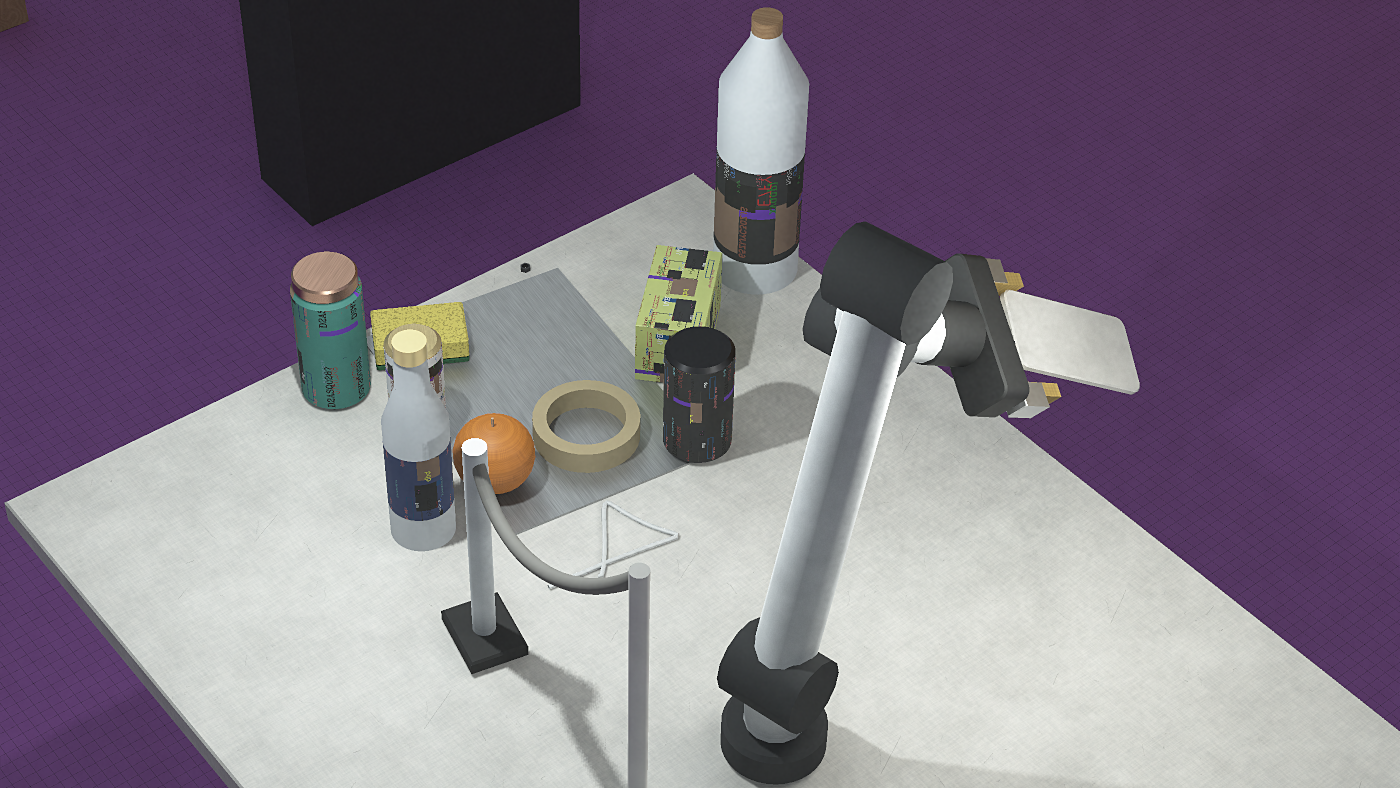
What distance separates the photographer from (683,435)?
2330 mm

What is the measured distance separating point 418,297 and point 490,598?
68.08 inches

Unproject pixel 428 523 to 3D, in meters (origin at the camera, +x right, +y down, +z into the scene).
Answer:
(-0.245, 0.117, 2.245)

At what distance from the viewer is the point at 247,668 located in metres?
2.162

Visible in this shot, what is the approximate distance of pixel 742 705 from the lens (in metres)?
2.099

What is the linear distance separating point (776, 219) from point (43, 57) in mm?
2189

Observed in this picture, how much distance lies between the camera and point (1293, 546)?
3481 millimetres

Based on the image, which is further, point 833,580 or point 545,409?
point 545,409

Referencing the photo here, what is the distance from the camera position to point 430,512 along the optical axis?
2.236m

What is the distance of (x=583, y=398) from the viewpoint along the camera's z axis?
240.0 centimetres

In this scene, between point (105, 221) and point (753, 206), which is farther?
point (105, 221)

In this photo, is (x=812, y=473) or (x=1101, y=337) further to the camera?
(x=1101, y=337)

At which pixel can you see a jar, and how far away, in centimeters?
(330, 330), 232.6 centimeters

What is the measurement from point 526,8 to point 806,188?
1.761ft

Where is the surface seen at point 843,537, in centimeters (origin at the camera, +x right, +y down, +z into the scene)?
(11.3, 11.3, 196.2)

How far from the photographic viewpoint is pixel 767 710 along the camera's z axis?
6.644 ft

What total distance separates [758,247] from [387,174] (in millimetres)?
1601

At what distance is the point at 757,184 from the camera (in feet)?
8.016
